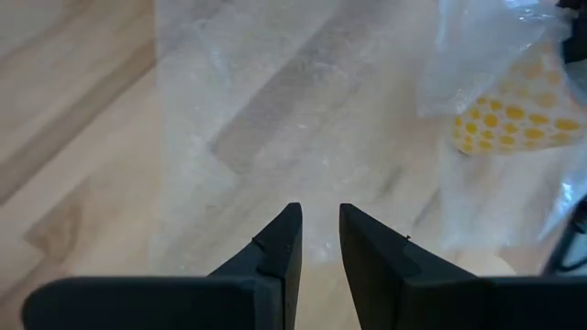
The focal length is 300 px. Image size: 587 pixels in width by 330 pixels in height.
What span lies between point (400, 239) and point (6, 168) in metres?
0.257

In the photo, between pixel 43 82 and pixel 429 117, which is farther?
pixel 429 117

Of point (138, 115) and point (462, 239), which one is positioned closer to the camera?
point (138, 115)

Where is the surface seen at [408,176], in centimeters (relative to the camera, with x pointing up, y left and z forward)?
(-0.8, -10.3, 27.1)

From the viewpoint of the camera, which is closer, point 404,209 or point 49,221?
point 49,221

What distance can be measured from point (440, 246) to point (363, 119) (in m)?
0.136

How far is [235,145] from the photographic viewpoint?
0.781 ft

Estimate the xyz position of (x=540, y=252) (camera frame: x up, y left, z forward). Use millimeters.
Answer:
(-86, -247, 296)

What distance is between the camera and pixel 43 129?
0.682ft

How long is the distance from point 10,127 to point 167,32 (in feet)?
0.421

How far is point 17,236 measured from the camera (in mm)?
197

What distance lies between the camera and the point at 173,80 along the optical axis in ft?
0.762

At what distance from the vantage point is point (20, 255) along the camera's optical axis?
197mm

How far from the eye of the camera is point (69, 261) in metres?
0.203

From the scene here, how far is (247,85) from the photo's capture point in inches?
9.67

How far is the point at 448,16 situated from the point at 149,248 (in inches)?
13.78

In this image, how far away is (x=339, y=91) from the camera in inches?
10.41
